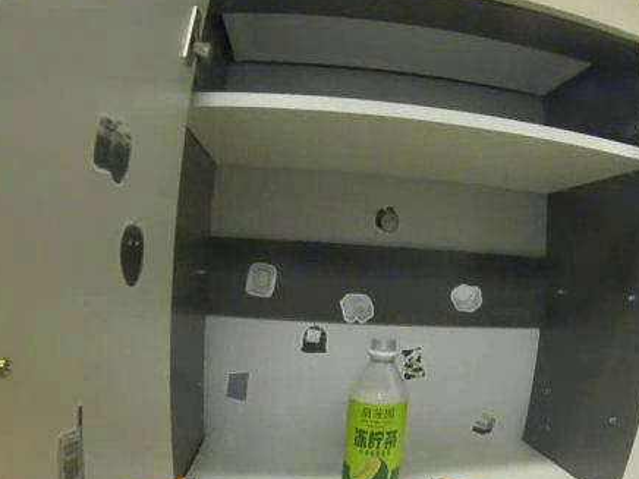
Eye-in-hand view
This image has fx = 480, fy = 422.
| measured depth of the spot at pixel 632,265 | 44 centimetres |
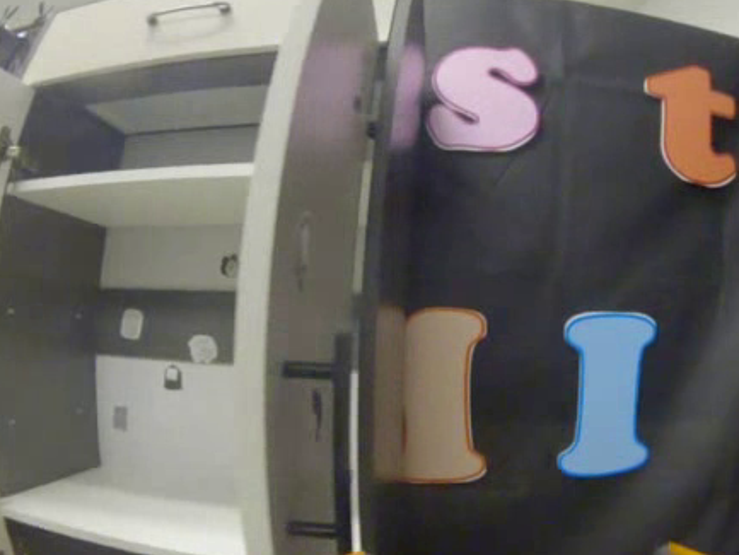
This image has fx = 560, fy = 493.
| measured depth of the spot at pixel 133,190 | 63 centimetres |
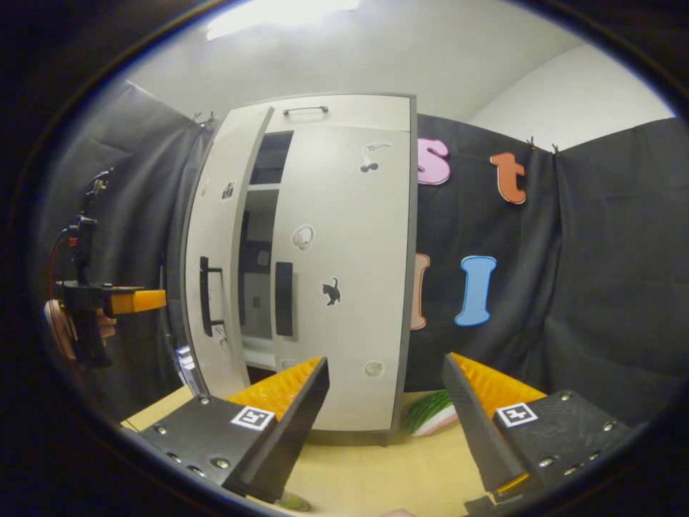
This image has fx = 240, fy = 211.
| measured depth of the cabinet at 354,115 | 45 centimetres |
